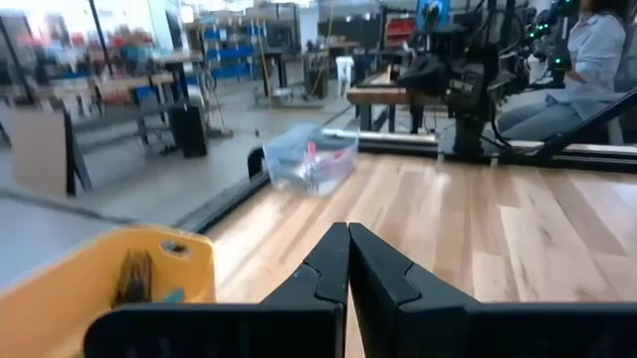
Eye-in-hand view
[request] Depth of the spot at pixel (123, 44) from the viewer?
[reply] 386.8 centimeters.
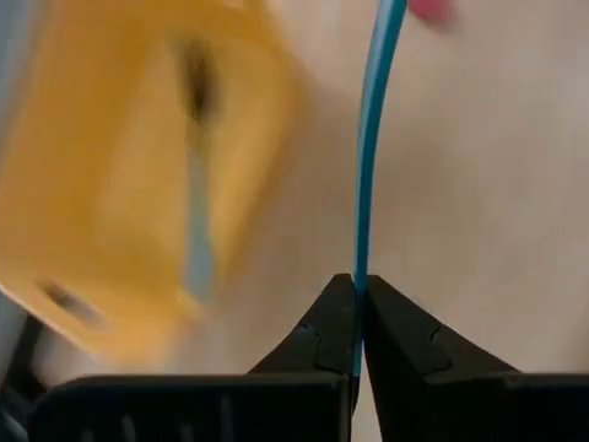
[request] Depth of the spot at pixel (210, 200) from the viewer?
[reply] 28.1 centimeters.
